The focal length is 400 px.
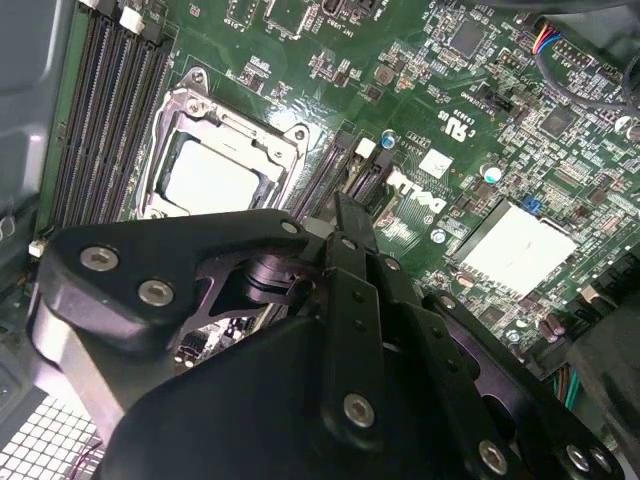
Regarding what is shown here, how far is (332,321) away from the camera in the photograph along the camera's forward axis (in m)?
0.08

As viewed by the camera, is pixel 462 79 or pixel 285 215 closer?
pixel 285 215

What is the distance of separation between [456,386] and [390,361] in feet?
0.05

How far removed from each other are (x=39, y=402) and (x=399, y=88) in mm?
276

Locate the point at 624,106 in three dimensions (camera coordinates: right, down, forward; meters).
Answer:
(0.134, -0.057, 0.171)

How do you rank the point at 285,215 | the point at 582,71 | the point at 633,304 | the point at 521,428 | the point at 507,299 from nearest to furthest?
the point at 521,428, the point at 285,215, the point at 582,71, the point at 633,304, the point at 507,299

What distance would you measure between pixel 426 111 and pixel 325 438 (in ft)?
0.54

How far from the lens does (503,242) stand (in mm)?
206

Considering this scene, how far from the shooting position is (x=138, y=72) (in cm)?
19.0

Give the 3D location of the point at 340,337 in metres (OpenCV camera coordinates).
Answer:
(0.004, 0.020, 0.079)

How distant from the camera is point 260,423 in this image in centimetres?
6.2

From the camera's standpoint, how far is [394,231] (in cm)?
22.2

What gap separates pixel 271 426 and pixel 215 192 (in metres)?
0.17

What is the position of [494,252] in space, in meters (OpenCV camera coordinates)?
(0.094, 0.008, 0.210)

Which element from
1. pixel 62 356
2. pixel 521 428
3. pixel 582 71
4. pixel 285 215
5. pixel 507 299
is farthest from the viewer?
pixel 507 299

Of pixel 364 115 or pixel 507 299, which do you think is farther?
pixel 507 299

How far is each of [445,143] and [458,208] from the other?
0.121ft

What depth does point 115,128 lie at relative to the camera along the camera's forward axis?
20.5cm

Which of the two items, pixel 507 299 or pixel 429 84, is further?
pixel 507 299

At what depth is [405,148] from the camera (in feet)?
0.65

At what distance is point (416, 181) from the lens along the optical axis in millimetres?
206

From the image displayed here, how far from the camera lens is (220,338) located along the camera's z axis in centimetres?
27.4

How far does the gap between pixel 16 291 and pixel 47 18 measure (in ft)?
0.57
